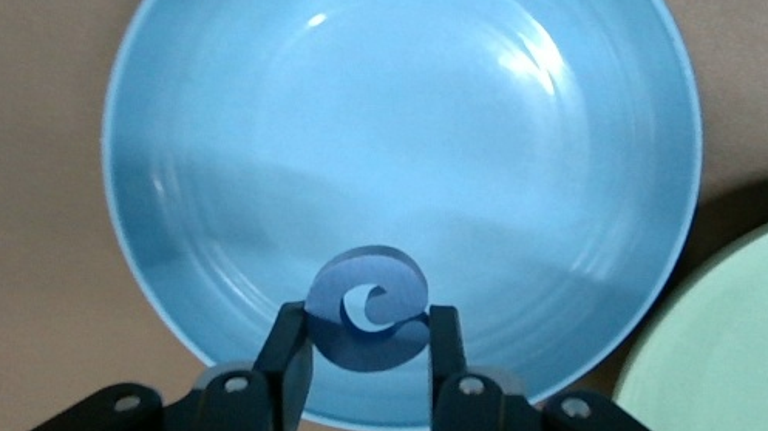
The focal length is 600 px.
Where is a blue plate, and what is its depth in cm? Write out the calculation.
Location: (215, 30)
Edge pixels: (109, 86), (701, 154)
Size in the image = √((701 - 109)² + (154 - 86)²) = 596 px
Physical size ≈ 18.9 cm
Depth = focal length × physical size / size in the image = 600 × 18.9 / 596 = 19.0 cm
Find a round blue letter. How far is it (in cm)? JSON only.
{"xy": [368, 306], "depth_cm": 14.9}
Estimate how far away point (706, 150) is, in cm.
22.2
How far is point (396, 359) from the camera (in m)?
0.149
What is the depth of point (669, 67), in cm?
18.9
